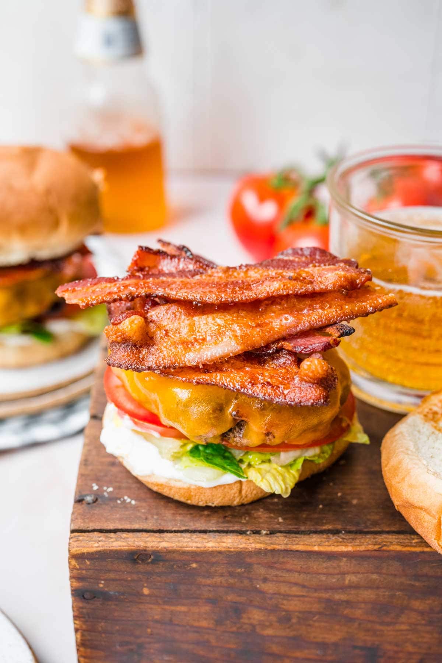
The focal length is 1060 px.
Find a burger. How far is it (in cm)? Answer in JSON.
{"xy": [230, 368], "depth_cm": 43.6}
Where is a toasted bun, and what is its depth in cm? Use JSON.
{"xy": [228, 490], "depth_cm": 46.3}
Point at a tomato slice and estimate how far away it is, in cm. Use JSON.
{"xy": [331, 437], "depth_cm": 47.2}
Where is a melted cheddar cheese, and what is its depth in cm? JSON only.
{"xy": [236, 407], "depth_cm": 44.2}
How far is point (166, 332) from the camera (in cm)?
44.2
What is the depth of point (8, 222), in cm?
62.1
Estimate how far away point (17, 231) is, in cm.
62.6
